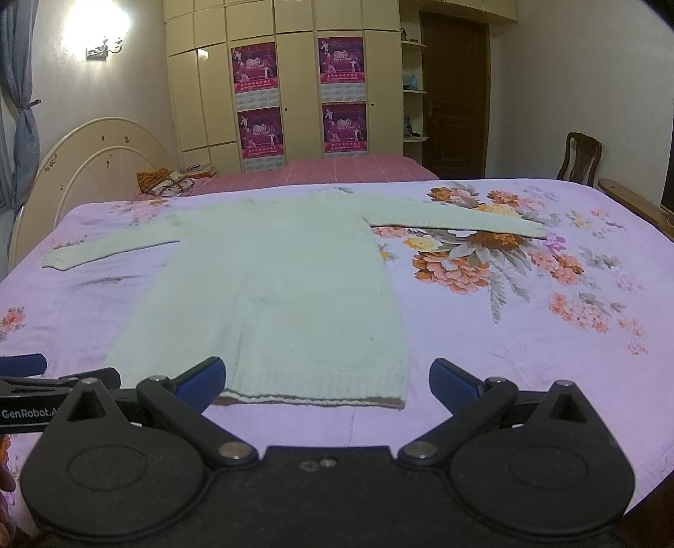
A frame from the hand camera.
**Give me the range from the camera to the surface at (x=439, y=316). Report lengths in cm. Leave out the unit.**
36.3

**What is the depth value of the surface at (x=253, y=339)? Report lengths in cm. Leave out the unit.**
34.5

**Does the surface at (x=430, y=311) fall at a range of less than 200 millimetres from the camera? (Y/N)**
N.

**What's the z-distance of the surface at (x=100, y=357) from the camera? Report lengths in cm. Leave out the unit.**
31.5

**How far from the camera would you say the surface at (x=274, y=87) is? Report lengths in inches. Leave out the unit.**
89.8

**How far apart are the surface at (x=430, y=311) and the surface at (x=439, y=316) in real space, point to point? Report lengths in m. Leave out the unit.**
0.014

